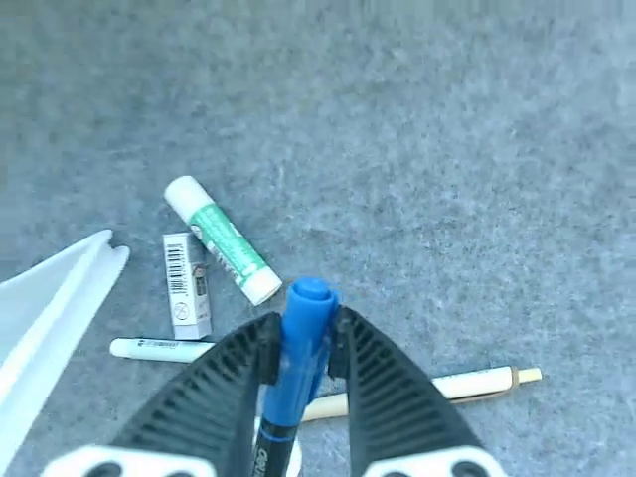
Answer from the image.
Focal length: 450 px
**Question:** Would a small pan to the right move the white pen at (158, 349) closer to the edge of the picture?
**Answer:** yes

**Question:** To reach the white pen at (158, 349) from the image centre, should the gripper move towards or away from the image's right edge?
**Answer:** away from

